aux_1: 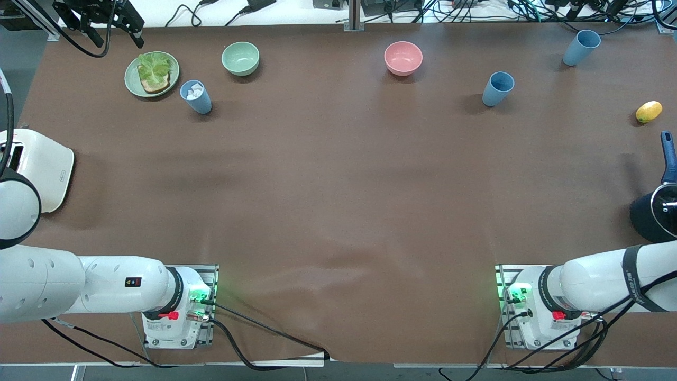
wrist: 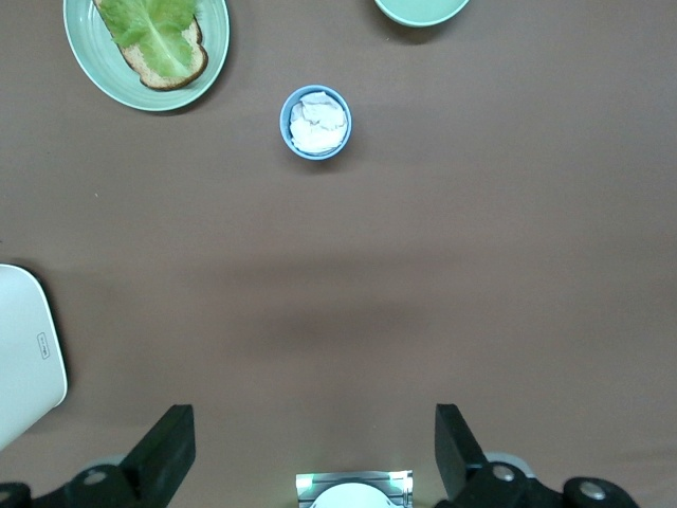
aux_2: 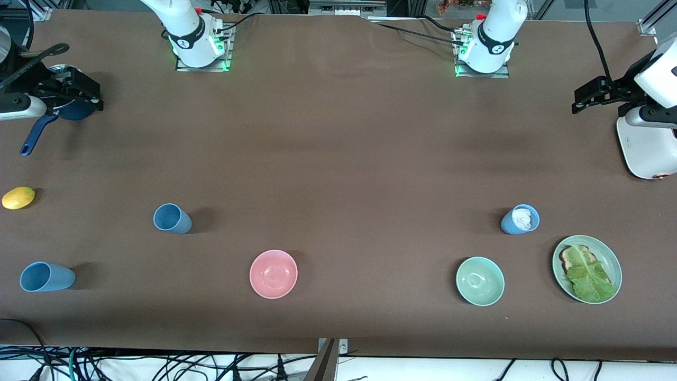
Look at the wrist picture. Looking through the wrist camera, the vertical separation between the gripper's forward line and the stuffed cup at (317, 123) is 8 inches up.
